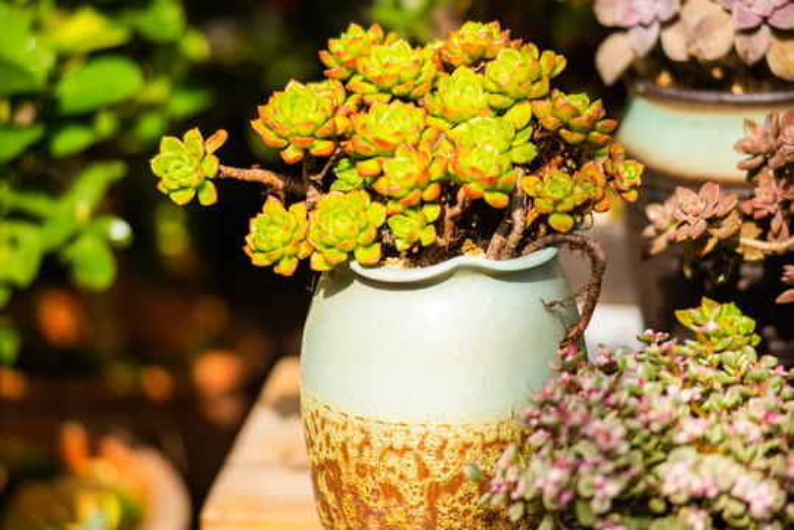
### Longest side of the pot rim at pixel (454, 265) — how long (mm)? Roughly is fine.
80 millimeters

### How much is the width of the succulent rosette at pixel (304, 119) (mm)? Roughly is fine.
35 millimeters

### Looking at the small succulent rosette at pixel (189, 167), how wide is it (mm)? Roughly is fine.
30 millimeters

### What's the end-to-end length of the succulent cluster at pixel (417, 150) (mm)? Roughly is fine.
183 millimeters

